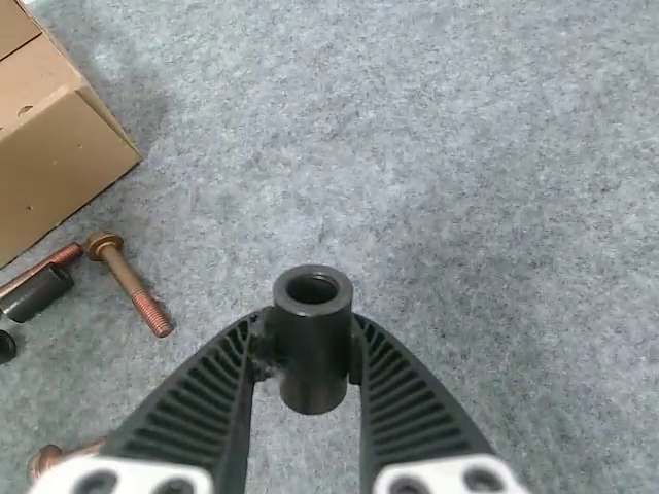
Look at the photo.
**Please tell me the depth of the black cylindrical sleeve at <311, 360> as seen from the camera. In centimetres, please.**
10.5 centimetres

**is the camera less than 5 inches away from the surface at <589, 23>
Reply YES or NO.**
NO

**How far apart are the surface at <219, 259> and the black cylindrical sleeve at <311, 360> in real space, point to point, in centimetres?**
17.1 centimetres

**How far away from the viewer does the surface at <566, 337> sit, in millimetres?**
215 millimetres

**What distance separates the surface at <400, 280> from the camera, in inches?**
9.4 inches

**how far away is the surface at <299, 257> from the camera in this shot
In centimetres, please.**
25.5 centimetres

